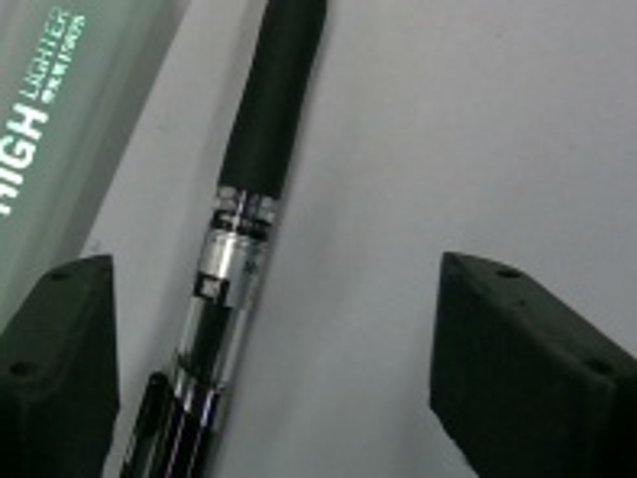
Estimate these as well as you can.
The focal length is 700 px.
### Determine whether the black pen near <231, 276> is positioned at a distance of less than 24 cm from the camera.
yes

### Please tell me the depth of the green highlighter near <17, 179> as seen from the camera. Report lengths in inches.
4.6 in

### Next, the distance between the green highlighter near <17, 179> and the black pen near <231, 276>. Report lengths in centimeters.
4.1 cm

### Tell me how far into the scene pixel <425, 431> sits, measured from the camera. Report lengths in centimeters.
13.8 cm

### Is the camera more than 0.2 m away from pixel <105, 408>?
no

